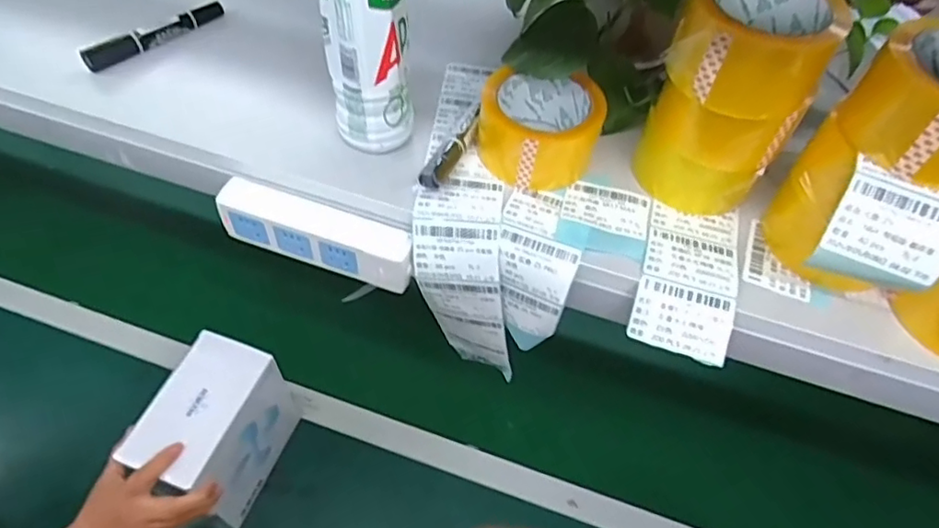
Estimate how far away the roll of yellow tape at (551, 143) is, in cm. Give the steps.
Opposite edges: (476, 129), (602, 129)
Real size ≈ 10.5 cm
Size in pixels = 602 - 476 = 126 px
Focal length ≈ 590 px
Distance = focal length * real size / size in pixels = 590 * 10.5 / 126 = 49.2 cm
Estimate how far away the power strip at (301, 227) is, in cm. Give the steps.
Opposite edges: (214, 200), (410, 265)
Real size ≈ 17.5 cm
Size in pixels = sqrt((410 - 214)^2 + (265 - 200)^2) = 206 px
Distance = focal length * real size / size in pixels = 590 * 17.5 / 206 = 50.1 cm
